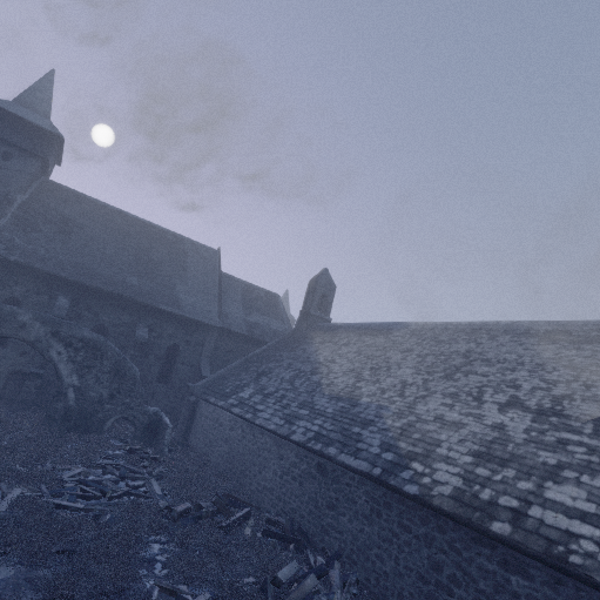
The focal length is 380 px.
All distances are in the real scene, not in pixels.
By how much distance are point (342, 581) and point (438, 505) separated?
9.87ft

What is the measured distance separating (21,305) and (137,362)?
6431 mm

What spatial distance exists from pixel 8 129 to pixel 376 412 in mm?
24832

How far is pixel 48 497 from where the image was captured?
952cm

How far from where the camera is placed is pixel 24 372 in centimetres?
1860

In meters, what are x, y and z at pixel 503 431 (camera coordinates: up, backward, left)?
(-3.29, -9.54, -5.03)

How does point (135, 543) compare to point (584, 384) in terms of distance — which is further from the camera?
point (584, 384)

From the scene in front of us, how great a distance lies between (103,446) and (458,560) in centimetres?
1412

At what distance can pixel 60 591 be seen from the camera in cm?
600

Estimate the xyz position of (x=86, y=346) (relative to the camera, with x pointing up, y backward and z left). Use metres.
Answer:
(-2.13, -16.36, 9.56)

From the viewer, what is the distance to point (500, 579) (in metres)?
6.96

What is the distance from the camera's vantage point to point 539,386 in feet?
35.5

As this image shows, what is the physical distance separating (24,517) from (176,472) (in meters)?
6.85

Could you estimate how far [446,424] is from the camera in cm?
1057

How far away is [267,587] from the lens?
789 centimetres

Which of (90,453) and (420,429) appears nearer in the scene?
(420,429)

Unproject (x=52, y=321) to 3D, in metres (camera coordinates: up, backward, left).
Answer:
(-0.95, -15.83, 10.76)

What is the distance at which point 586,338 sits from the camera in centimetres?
1247

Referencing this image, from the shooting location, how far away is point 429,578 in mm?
7948

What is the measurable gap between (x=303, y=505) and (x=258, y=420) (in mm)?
4134

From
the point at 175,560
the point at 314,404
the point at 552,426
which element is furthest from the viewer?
the point at 314,404

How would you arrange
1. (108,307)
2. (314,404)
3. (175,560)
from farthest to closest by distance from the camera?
(108,307), (314,404), (175,560)

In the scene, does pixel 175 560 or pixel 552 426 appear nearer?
pixel 175 560
